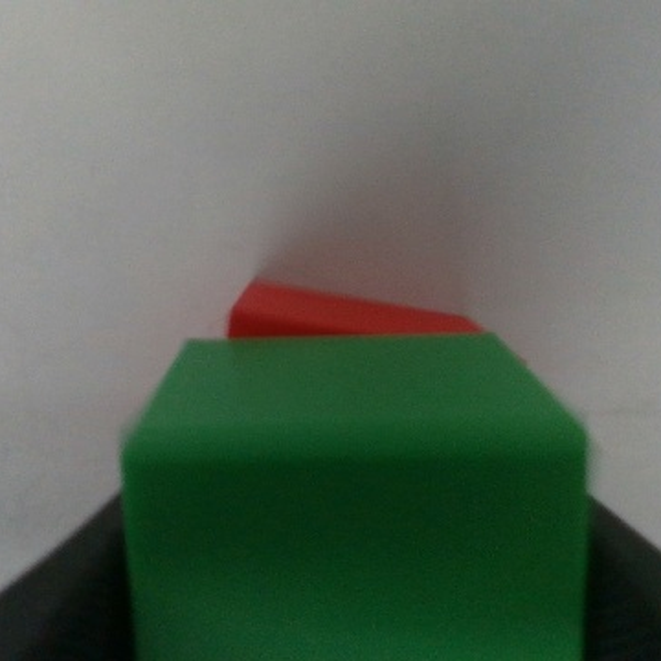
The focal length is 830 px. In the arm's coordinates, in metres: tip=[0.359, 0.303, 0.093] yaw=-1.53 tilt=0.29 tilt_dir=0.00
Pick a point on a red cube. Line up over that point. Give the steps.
Red cube: pixel (342, 314)
Where the gripper would land: (344, 558)
Gap right in the image ≈ 0.003 m
Gap up in the image ≈ 0.033 m
Image right, in the arm's axes = (cos(yaw), sin(yaw)) = (cos(-1.53), sin(-1.53)) = (0.041, -0.999)
Image up, in the arm's axes = (-sin(yaw), cos(yaw)) = (0.999, 0.041)
Move = gap right × image right + gap up × image up = 0.003 × (0.041, -0.999) + 0.033 × (0.999, 0.041) = (0.033, -0.002) m
Goal = tip + move = (0.359, 0.303) + (0.033, -0.002) = (0.392, 0.301) m
Length of the move = √(0.033² + (-0.002)²) = 0.033 m
Lined up before the move (within 0.02 m)? 0.033 ≥ 0.02, so no
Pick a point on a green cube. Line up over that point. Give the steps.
Green cube: pixel (349, 496)
Where the gripper would land: (344, 558)
Gap right in the image ≈ -0.001 m
Gap up in the image ≈ 0.017 m
Image right, in the arm's axes = (cos(yaw), sin(yaw)) = (cos(-1.53), sin(-1.53)) = (0.041, -0.999)
Image up, in the arm's axes = (-sin(yaw), cos(yaw)) = (0.999, 0.041)
Move = gap right × image right + gap up × image up = -0.001 × (0.041, -0.999) + 0.017 × (0.999, 0.041) = (0.017, 0.002) m
Goal = tip + move = (0.359, 0.303) + (0.017, 0.002) = (0.376, 0.305) m
Length of the move = √(0.017² + 0.002²) = 0.017 m
Lined up before the move (within 0.02 m)? 0.017 < 0.02, so yes
